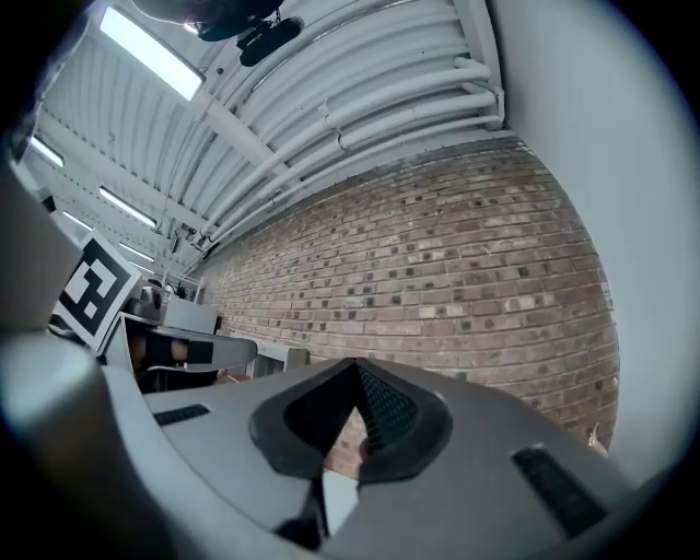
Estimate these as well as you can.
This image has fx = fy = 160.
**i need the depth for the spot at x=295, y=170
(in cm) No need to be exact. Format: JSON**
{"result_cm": 105}

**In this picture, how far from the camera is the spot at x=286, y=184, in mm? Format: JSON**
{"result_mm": 1252}

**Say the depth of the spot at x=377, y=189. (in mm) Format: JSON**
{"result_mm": 955}

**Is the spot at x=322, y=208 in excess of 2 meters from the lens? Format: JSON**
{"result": false}

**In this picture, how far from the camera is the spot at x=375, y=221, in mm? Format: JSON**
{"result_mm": 867}

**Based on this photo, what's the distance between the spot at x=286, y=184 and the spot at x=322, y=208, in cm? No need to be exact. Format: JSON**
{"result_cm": 46}

